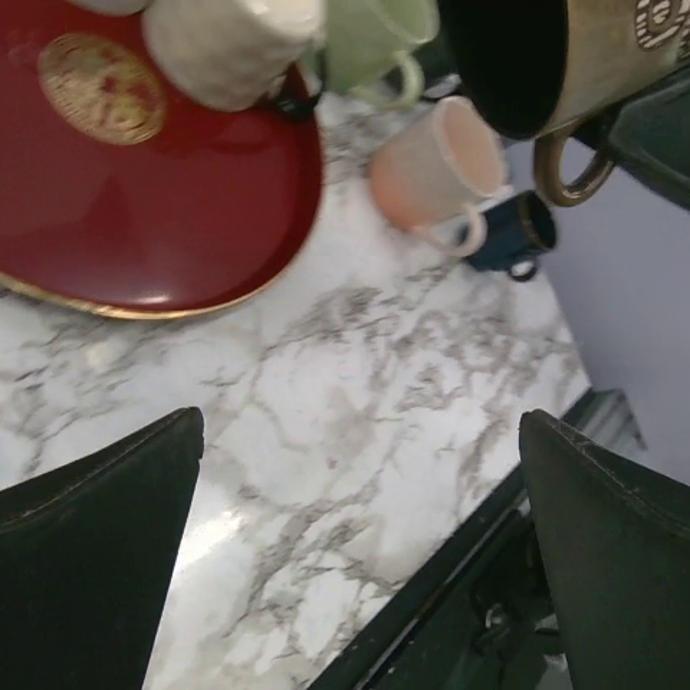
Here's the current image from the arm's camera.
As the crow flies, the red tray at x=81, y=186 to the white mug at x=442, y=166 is 0.253 m.
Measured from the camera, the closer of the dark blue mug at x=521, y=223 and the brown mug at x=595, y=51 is the brown mug.
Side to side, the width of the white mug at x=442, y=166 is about 0.116 m.
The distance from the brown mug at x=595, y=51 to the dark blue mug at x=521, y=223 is 0.401 m.
